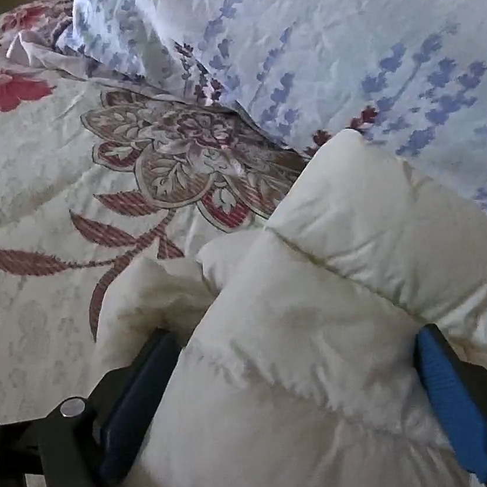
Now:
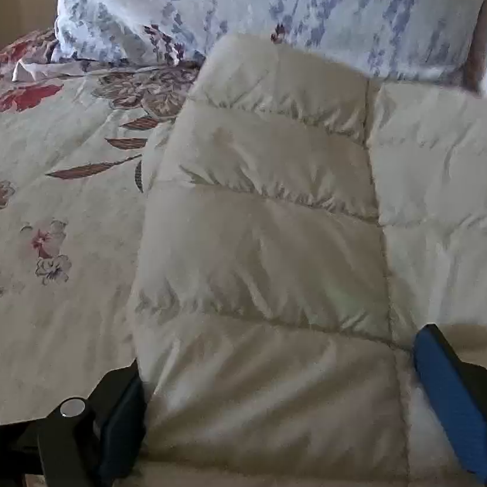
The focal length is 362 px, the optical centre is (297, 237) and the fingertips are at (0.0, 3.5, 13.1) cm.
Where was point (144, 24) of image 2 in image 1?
[175, 40]
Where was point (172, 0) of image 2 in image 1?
[223, 15]
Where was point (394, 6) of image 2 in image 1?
out of view
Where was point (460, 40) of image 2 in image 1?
out of view
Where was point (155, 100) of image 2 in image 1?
[157, 167]
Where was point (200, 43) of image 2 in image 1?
[246, 94]
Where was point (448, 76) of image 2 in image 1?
out of view
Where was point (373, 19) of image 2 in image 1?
out of view
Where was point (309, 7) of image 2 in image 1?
[421, 97]
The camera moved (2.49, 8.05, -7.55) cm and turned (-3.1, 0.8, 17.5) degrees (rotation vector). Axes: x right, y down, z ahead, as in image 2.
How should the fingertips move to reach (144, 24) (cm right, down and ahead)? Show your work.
Same point in image 1: (175, 40)
Lens distortion: too large to triangulate
Depth ≈ 23.9 cm
Right of the camera ≈ -12.5 cm
Down from the camera ≈ -17.3 cm
Offset = (right, down, depth) − fingertips = (-12.5, -17.3, 23.9) − (0.0, 3.5, 13.1) = (-12.5, -20.8, 10.8) cm
Between the fingers? no
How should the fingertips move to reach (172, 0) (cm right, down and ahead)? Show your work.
Same point in image 1: (223, 15)
Lens distortion: too large to triangulate
Depth ≈ 22.5 cm
Right of the camera ≈ -9.8 cm
Down from the camera ≈ -18.4 cm
Offset = (right, down, depth) − fingertips = (-9.8, -18.4, 22.5) − (0.0, 3.5, 13.1) = (-9.8, -21.9, 9.4) cm
Between the fingers? no
